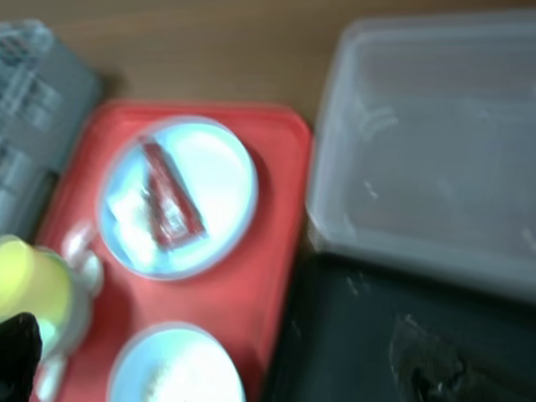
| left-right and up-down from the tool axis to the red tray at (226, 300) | 10 millimeters to the right and 165 millimeters down |
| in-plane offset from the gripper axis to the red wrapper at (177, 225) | 41 millimeters to the left and 112 millimeters down |
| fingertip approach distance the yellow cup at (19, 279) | 194 millimeters |
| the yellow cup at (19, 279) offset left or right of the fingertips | 177 millimeters to the left |
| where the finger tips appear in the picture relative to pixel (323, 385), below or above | above |
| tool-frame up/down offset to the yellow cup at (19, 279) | 131 millimeters down |
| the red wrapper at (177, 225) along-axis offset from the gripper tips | 262 millimeters |
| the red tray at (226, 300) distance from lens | 354 millimeters |
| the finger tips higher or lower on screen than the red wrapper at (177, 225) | lower |
